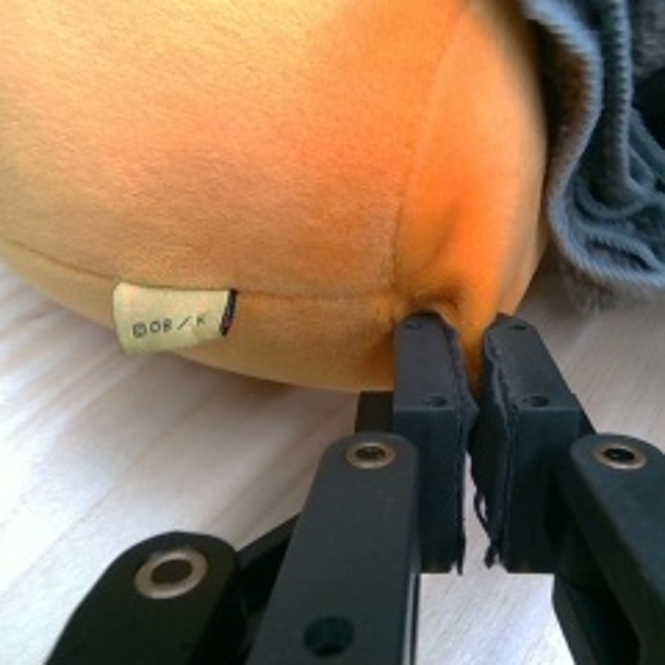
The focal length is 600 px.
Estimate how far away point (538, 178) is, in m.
0.115
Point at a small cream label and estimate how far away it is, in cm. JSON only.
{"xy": [167, 320], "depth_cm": 9.0}
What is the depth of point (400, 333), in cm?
9.1
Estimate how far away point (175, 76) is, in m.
0.090
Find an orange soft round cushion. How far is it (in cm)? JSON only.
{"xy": [281, 151], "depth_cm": 9.3}
